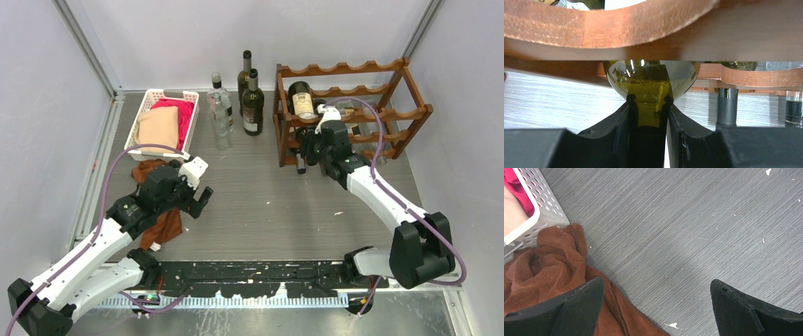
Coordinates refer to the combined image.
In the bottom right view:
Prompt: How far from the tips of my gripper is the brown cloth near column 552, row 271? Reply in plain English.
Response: The gap between the jaw tips and the brown cloth near column 552, row 271 is about 6.6 inches.

